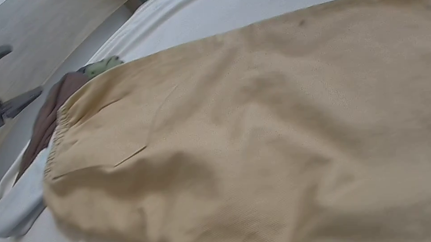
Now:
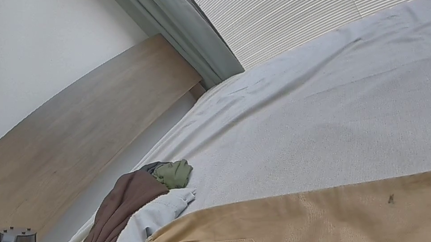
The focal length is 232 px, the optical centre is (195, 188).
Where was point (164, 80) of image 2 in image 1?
out of view
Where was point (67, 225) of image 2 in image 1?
[8, 154]
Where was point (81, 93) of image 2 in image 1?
[8, 16]
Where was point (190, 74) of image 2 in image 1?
out of view
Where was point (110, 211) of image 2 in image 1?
[44, 117]
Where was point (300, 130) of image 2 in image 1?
[227, 4]
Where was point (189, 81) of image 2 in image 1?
out of view
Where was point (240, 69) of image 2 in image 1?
out of view
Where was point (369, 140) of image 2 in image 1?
out of view
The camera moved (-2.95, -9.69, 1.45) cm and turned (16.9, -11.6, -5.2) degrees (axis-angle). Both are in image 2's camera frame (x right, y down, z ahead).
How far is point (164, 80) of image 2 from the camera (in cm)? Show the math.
In image 1: out of view, so can't triangulate
Depth ≈ 119.4 cm
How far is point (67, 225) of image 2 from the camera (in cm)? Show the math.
In image 1: (8, 154)
Lens distortion: too large to triangulate
Depth ≈ 86.6 cm
